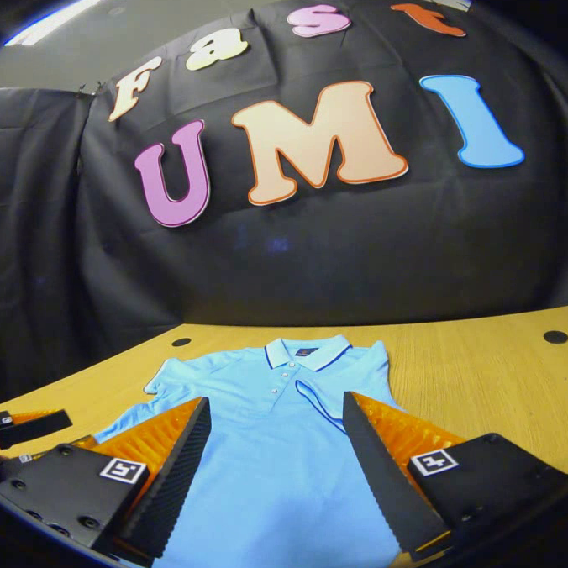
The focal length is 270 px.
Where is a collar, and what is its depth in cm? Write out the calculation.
Position in the image: (328, 346)
Endpoints: (267, 357), (345, 351)
Size in pixels = √((345 − 267)² + (357 − 351)²) = 78 px
Actual size ≈ 14.7 cm
Distance from the camera = focal length × actual size ÷ size in pixels = 270 × 14.7 ÷ 78 = 50.9 cm
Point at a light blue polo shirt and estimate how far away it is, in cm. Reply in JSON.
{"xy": [302, 475], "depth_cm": 21.8}
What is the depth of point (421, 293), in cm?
52.6
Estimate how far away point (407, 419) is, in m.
0.104
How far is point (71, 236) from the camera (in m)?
0.802
